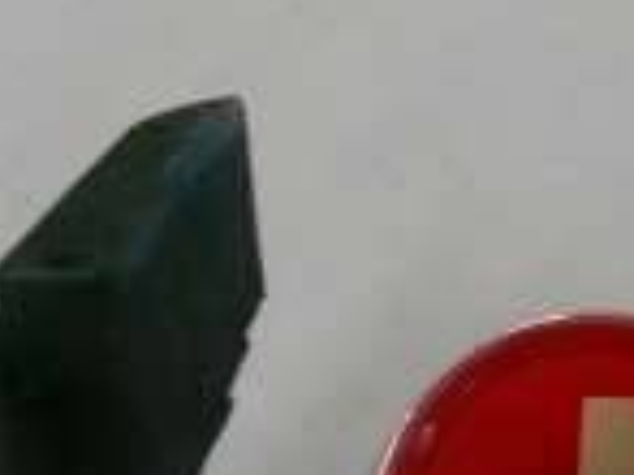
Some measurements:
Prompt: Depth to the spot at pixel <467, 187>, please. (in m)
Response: It's 0.219 metres away.

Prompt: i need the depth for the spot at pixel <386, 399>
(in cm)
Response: Close to 19.8 centimetres.

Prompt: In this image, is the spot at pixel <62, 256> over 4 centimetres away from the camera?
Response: Yes

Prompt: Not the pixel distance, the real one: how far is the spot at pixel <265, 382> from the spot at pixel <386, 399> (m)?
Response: ~0.028 metres

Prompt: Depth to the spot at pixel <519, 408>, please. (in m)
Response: Somewhere near 0.174 metres.

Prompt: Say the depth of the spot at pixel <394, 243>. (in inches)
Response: Close to 8.6 inches.

